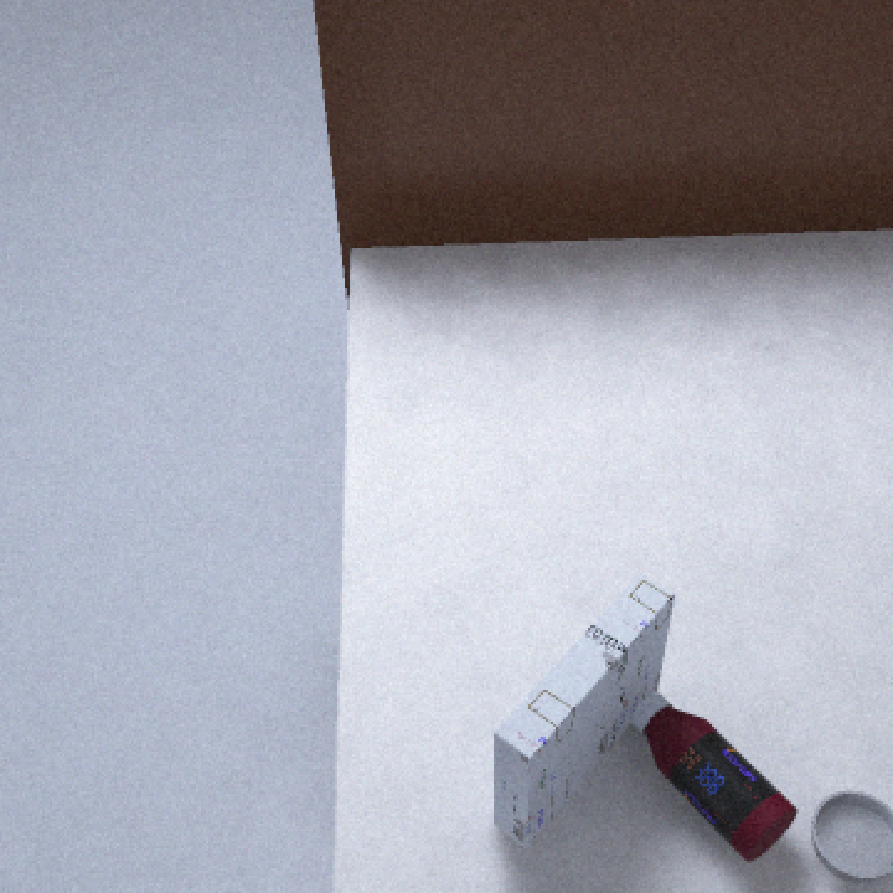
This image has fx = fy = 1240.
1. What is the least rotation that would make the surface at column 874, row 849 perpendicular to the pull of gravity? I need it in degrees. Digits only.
0
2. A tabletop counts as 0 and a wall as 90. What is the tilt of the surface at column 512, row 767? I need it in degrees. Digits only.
90
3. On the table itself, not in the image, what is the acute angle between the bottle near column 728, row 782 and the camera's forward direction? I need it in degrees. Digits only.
35
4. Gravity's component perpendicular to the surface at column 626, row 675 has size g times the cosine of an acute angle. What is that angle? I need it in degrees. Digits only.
90
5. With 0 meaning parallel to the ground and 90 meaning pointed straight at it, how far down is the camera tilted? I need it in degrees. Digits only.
47
